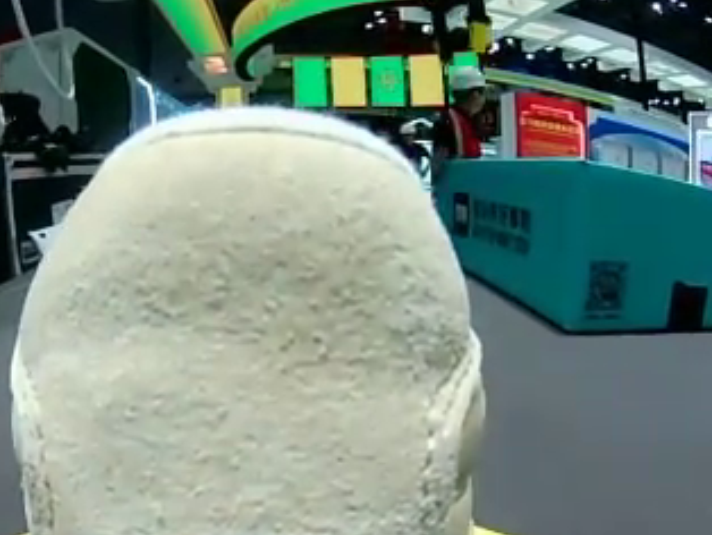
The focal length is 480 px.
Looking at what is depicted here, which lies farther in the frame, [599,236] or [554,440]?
[599,236]

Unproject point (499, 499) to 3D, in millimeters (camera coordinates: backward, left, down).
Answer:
(-166, -60, 86)

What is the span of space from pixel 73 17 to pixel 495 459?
5.391 meters

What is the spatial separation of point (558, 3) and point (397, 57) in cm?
248.1

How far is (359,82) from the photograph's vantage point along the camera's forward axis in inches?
226.70

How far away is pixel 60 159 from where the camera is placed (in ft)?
6.481

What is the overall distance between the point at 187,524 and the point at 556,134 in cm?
717.9

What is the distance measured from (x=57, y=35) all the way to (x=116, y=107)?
1102 mm

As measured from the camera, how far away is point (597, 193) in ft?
1.147

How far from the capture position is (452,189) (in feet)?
2.088

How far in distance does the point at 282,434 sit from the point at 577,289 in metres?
0.370

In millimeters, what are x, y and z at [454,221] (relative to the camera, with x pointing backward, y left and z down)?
(-632, -132, -64)

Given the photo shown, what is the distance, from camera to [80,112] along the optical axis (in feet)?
13.778

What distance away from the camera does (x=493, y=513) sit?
0.516 ft

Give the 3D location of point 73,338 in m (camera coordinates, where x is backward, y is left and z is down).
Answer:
(-0.049, 0.033, 0.008)

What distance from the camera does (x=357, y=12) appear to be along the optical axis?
224.17 inches

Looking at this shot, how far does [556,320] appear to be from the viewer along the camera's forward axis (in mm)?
388

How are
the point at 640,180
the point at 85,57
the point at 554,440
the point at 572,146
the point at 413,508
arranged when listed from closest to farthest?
1. the point at 413,508
2. the point at 554,440
3. the point at 640,180
4. the point at 85,57
5. the point at 572,146

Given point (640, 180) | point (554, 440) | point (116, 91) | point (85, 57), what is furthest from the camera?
point (116, 91)

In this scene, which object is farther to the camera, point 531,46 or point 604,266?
point 531,46

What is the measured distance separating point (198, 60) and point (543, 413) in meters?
6.258

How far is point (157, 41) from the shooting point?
5026 mm
